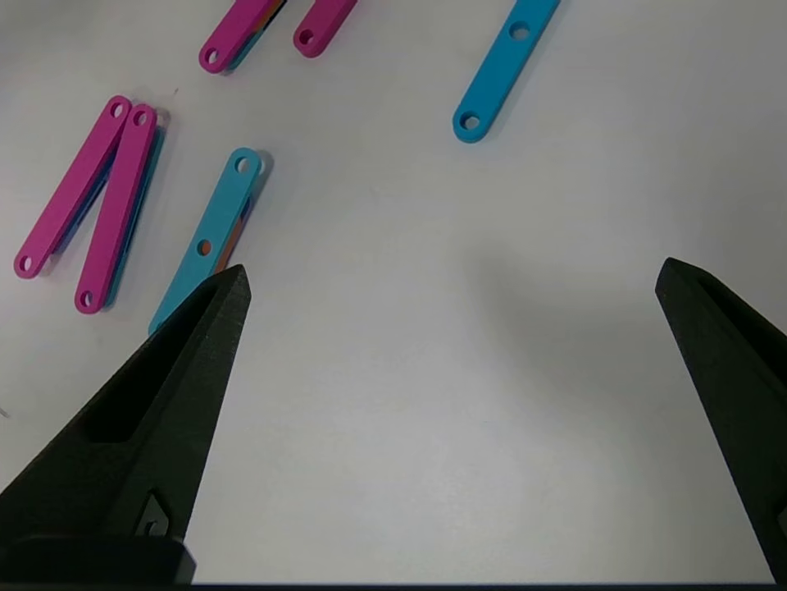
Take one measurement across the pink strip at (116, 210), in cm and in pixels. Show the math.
Actual size ≈ 12.8 cm
Endpoints: (87, 313), (146, 105)
Apparent size = √((146 − 87)² + (313 − 105)²) = 216 px
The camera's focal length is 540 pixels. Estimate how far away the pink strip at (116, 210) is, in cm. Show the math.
Distance from the camera = focal length × actual size / apparent size = 540 × 12.8 / 216 = 32.0 cm
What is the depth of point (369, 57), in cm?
29.2
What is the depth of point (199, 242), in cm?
29.4
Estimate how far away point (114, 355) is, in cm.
31.6
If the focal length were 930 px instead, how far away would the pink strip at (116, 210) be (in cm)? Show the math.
Distance from the camera = focal length × actual size / apparent size = 930 × 12.8 / 216 = 55.1 cm
